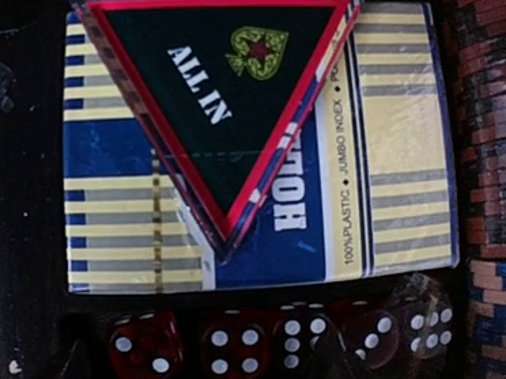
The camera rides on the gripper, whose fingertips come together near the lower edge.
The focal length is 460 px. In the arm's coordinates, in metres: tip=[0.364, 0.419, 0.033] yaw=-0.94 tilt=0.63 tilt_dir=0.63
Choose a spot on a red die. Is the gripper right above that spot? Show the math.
Red die: pixel (146, 352)
Where the gripper would land: (201, 359)
Gap right in the picture ≈ -0.013 m
Gap up in the picture ≈ 0.002 m
Picture right, in the arm's axes = (cos(yaw), sin(yaw)) = (cos(-0.94), sin(-0.94)) = (0.590, -0.808)
Picture up, in the arm's axes = (-sin(yaw), cos(yaw)) = (0.808, 0.590)
Move = gap right × picture right + gap up × picture up = -0.013 × (0.590, -0.808) + 0.002 × (0.808, 0.590) = (-0.006, 0.012) m
Goal = tip + move = (0.364, 0.419) + (-0.006, 0.012) = (0.358, 0.431) m
Length of the move = √((-0.006)² + 0.012²) = 0.013 m
Lined up (within 0.02 m)? 0.013 < 0.02, so yes
